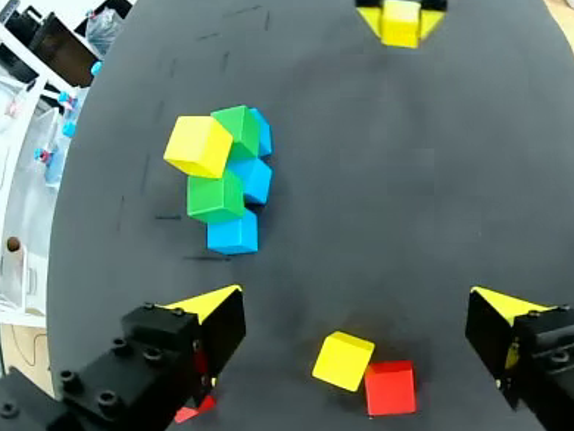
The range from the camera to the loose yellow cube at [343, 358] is 17.8 cm.
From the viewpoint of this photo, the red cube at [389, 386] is 16.5 cm away.
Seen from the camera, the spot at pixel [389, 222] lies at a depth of 21.7 cm.
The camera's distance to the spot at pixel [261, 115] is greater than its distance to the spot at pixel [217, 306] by 18.1 cm.
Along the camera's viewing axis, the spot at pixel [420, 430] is 17.3 cm out.
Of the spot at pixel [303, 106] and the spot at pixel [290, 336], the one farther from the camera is the spot at pixel [303, 106].
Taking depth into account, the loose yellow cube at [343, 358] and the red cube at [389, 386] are 3.4 cm apart.
